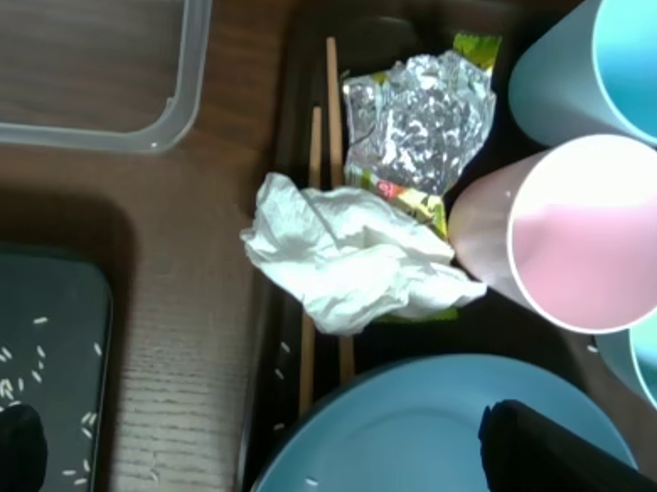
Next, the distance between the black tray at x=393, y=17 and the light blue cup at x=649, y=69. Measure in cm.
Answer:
12.4 centimetres
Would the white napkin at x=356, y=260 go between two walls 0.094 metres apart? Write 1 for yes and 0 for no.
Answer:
1
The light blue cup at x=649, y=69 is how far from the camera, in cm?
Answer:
25.7 centimetres
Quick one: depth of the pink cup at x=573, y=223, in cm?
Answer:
25.7 centimetres
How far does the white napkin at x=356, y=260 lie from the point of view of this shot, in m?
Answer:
0.254 metres
